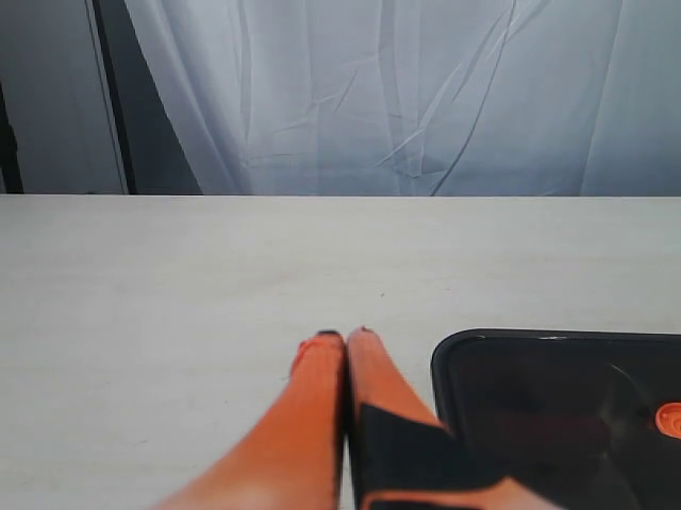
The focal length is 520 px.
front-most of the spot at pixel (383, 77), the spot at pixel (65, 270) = the spot at pixel (65, 270)
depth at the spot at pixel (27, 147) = 1.051 metres
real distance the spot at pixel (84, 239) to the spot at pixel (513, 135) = 0.575 metres
